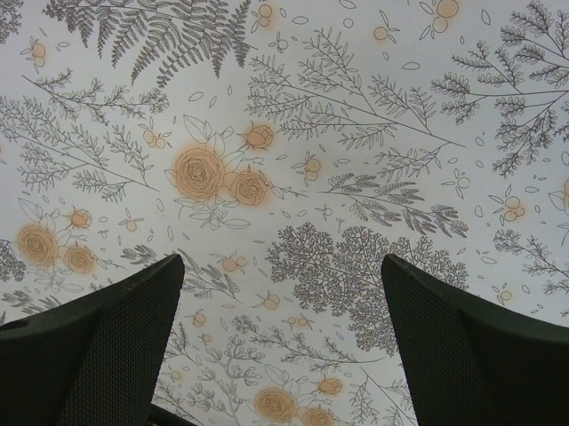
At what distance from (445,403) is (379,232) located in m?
0.178

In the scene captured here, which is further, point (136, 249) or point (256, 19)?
point (136, 249)

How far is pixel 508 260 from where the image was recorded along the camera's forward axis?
0.253 meters

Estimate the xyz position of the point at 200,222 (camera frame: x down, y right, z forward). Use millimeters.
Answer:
(4, -68, 281)

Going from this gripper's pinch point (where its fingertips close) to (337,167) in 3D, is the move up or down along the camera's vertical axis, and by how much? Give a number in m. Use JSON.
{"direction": "up", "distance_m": 0.055}

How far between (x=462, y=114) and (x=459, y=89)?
0.017 metres

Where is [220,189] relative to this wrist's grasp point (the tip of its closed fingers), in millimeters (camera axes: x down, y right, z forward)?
(-40, -49, 122)

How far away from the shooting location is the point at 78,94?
0.879ft

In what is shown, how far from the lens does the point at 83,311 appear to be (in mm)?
85

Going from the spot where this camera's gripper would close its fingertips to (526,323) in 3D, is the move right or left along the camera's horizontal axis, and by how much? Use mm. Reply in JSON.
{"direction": "right", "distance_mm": 55}

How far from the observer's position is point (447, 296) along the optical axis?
9.5 cm

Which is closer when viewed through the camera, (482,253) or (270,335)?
(482,253)

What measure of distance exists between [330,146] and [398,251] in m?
0.094

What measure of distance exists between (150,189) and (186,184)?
31 millimetres

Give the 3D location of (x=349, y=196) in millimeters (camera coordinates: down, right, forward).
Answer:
(-15, 48, 258)

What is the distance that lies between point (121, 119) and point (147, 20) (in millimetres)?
74

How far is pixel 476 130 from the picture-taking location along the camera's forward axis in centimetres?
23.4

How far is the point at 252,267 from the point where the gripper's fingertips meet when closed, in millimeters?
140

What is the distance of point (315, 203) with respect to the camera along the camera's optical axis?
26.3 cm

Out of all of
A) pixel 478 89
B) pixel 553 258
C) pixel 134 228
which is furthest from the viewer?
pixel 134 228

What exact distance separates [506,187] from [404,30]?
12.7 centimetres

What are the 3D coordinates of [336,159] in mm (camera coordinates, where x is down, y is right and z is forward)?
(-42, 37, 252)

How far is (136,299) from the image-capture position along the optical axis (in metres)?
0.102

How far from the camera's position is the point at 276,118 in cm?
25.1

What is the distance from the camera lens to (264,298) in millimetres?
291

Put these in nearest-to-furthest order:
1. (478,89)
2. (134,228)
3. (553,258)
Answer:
(478,89) → (553,258) → (134,228)

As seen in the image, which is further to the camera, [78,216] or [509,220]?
[78,216]
